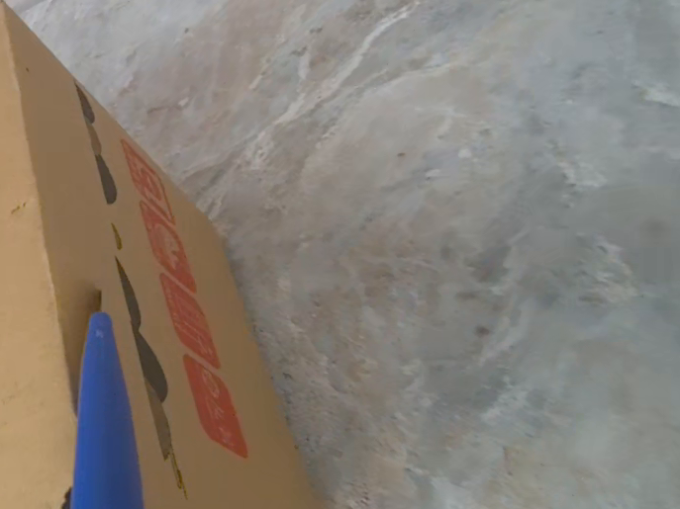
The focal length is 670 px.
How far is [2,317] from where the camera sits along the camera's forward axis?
0.171 meters

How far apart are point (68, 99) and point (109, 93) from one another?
265 mm

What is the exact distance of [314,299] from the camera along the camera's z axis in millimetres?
363

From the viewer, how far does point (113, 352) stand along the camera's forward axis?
0.141 metres

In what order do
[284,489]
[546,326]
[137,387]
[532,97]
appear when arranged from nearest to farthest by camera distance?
[137,387]
[284,489]
[546,326]
[532,97]

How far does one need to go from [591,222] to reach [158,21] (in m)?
0.336

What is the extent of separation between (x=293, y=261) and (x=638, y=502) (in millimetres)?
179

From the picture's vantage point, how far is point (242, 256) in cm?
39.2

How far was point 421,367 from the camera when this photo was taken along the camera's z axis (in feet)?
1.082

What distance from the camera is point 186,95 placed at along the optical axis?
47.1 centimetres

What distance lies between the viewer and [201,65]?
0.478m

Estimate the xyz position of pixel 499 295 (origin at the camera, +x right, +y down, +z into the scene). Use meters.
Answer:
(0.063, 0.019, 0.336)

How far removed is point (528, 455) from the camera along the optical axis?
0.984 feet

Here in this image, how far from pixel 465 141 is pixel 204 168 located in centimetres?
15.1

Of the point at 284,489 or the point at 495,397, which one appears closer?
the point at 284,489

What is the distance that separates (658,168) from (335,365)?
148 millimetres

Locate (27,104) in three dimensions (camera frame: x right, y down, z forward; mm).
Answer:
(-105, -50, 215)

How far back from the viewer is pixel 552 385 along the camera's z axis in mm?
311

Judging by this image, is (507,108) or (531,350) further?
(507,108)

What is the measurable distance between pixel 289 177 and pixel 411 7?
0.111 meters

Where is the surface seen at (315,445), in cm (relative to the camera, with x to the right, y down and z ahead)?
(-1.2, 8.6, 32.6)

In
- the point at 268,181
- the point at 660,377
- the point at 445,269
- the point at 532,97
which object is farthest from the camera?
the point at 268,181

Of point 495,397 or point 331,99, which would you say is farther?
point 331,99
